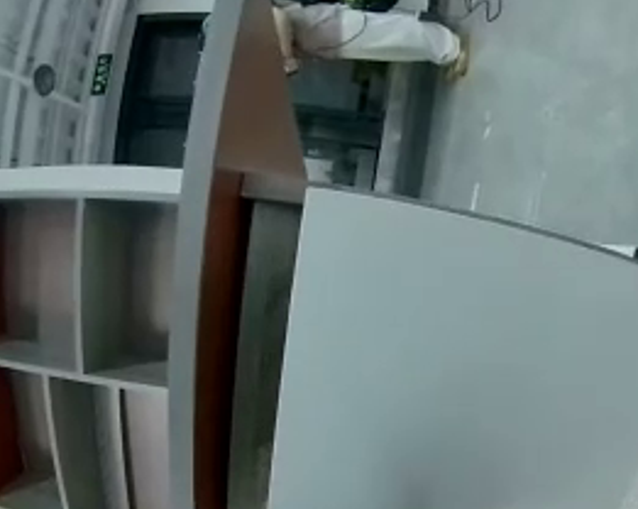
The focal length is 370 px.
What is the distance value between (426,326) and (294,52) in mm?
2365

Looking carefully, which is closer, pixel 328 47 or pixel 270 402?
pixel 270 402

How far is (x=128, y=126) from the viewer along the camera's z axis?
3.168 m

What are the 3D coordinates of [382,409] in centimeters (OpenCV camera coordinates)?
(1.7, 4.1, 9.2)

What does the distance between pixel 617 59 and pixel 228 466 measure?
1.206m

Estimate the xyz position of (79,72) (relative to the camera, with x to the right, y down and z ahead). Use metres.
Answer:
(-1.902, -1.563, 2.712)

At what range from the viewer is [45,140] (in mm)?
2334

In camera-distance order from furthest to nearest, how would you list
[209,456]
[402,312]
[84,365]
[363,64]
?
1. [363,64]
2. [84,365]
3. [209,456]
4. [402,312]

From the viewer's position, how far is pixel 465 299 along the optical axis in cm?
9.4

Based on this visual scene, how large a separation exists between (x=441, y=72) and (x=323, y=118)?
1.016m

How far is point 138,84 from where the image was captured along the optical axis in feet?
10.396

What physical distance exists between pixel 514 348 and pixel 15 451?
91.0 cm

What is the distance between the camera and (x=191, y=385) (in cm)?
12.8

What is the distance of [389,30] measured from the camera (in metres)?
2.045

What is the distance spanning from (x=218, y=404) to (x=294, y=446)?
74 millimetres

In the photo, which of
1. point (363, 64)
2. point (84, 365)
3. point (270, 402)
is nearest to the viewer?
point (270, 402)

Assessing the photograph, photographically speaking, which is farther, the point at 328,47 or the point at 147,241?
the point at 328,47

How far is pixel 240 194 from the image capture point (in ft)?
0.536

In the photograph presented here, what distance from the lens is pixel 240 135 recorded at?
156 millimetres

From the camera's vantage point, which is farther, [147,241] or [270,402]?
[147,241]

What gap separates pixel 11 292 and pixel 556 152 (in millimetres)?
1427

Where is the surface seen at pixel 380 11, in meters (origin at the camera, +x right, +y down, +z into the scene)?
(0.345, -1.464, 2.109)

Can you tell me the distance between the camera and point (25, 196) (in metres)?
0.474
